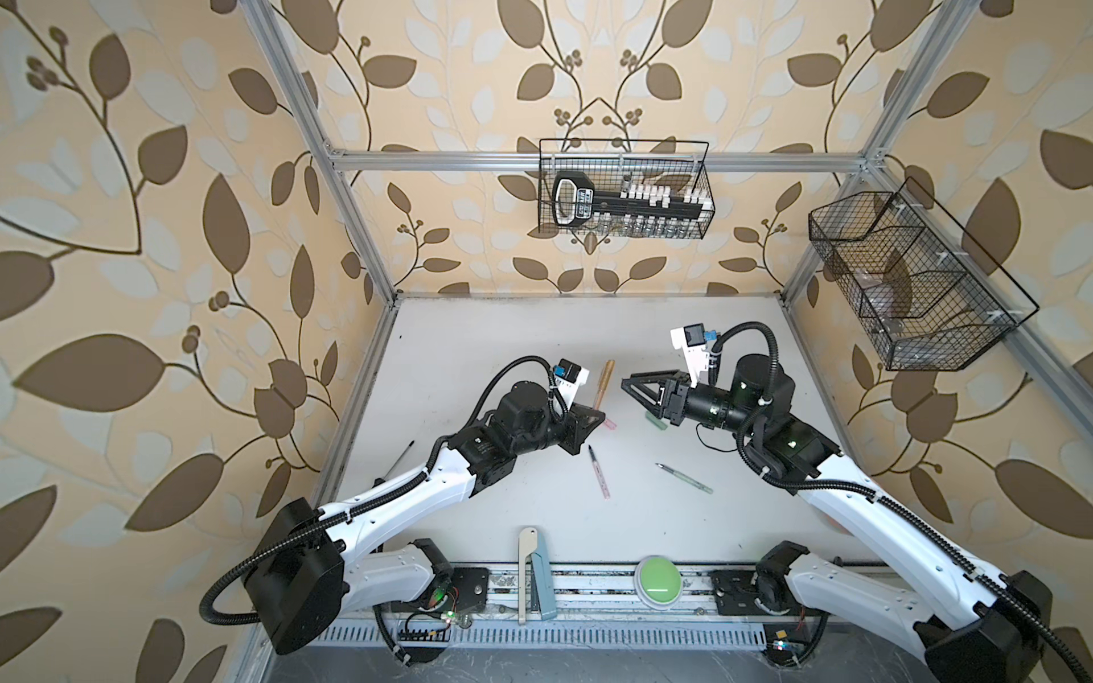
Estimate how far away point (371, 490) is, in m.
0.485
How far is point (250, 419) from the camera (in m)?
0.737
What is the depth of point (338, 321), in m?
1.025
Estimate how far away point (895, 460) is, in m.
0.869
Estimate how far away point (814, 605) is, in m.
0.604
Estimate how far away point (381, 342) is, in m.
1.161
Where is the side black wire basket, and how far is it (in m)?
(872, 249), 0.880 m
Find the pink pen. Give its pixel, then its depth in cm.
(602, 480), 88.2 cm
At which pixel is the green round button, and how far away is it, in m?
(657, 580), 0.774 m
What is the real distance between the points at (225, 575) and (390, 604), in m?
0.267
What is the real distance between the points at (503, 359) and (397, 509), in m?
0.309
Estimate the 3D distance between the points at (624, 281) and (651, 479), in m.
0.576
